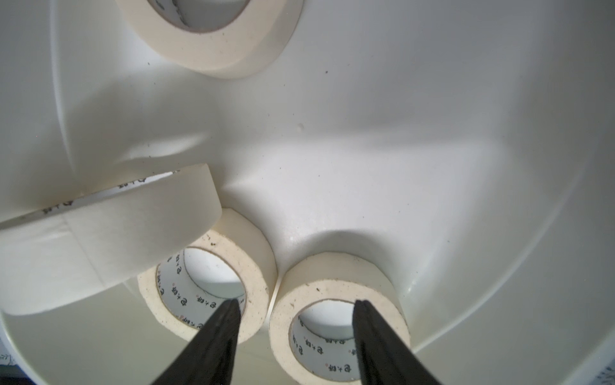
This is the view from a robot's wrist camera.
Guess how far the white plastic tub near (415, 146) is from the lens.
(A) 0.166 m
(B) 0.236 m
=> A
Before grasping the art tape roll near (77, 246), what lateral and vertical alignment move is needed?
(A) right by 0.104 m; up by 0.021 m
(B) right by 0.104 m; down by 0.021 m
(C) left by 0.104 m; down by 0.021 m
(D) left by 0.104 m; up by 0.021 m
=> D
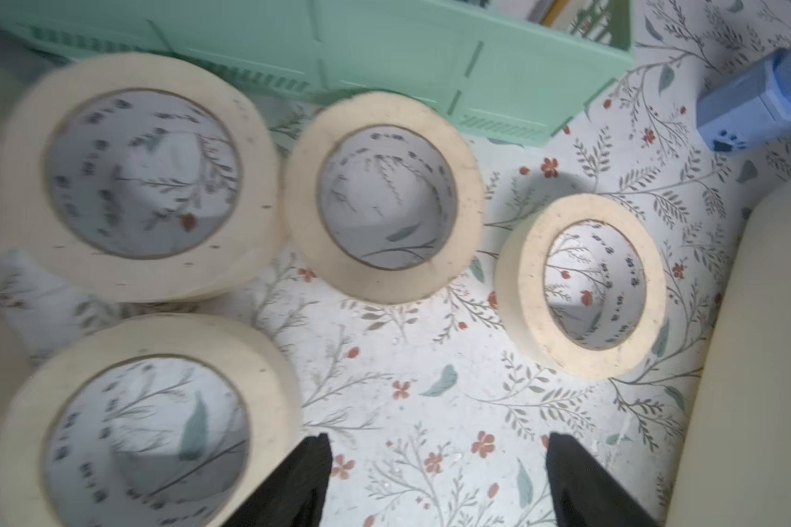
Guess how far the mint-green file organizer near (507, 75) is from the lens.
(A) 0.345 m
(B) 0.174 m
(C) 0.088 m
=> B
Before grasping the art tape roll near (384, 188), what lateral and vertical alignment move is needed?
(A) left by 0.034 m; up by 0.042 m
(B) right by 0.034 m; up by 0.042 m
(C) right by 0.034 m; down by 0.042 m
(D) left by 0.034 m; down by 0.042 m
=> A
